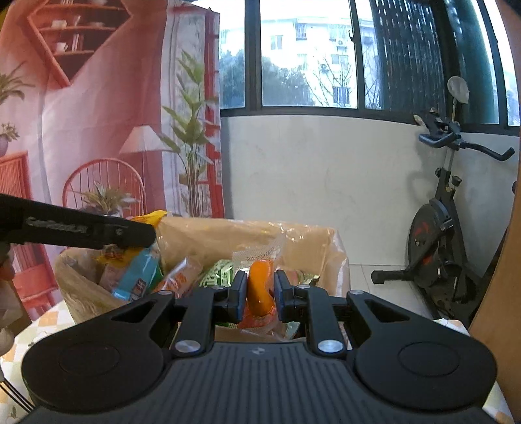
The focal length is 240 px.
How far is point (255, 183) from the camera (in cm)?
157.1
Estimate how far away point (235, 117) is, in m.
1.471
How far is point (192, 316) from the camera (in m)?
0.071
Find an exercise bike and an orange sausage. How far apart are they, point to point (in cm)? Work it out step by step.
Exercise bike: pixel (449, 293), depth: about 78.0 cm
Orange sausage: pixel (261, 302), depth: about 12.5 cm
Offset across the image: about 87.5 cm
Depth offset = 78.0 - 12.5 = 65.5 cm
Distance = sqrt(offset across the image^2 + depth offset^2) = sqrt(87.5^2 + 65.5^2) = 109.3 cm
